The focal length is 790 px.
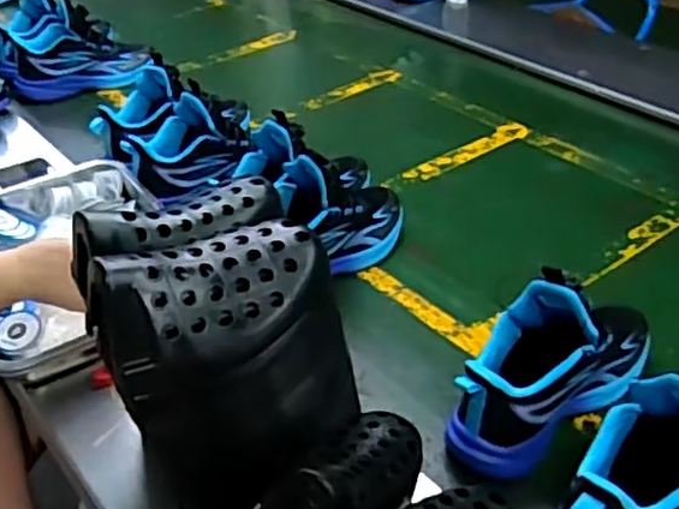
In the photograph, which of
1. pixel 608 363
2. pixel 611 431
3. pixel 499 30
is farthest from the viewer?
pixel 499 30

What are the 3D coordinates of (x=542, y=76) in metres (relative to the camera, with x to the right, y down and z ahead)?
(0.400, -0.351, 1.561)

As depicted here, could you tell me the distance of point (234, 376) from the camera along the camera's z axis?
50.7 cm

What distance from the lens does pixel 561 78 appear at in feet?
5.06

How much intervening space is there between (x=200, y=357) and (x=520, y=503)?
0.36m

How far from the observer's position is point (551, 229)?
106.8 cm

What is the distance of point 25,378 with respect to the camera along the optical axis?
786 mm

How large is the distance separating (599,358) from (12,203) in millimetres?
748

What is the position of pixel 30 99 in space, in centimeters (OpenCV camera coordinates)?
(-59.0, -29.7, 148.6)

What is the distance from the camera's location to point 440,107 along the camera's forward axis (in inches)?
54.51

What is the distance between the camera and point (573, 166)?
47.57 inches

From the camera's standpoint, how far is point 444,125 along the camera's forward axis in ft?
4.42

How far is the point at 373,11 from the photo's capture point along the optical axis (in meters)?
1.88

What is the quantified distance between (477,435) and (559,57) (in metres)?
1.25

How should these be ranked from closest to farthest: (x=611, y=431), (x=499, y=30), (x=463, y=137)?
(x=611, y=431)
(x=463, y=137)
(x=499, y=30)

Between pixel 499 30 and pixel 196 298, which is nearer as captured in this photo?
pixel 196 298

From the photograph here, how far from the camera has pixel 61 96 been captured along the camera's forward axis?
1.50m

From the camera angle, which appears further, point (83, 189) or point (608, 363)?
point (83, 189)

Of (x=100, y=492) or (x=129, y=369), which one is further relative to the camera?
(x=100, y=492)

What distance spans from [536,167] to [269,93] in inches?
49.06

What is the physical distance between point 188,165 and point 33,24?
0.68 metres

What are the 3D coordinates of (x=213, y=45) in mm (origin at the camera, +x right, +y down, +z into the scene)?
(-356, -591, 2206)

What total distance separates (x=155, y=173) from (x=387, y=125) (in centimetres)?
46.9
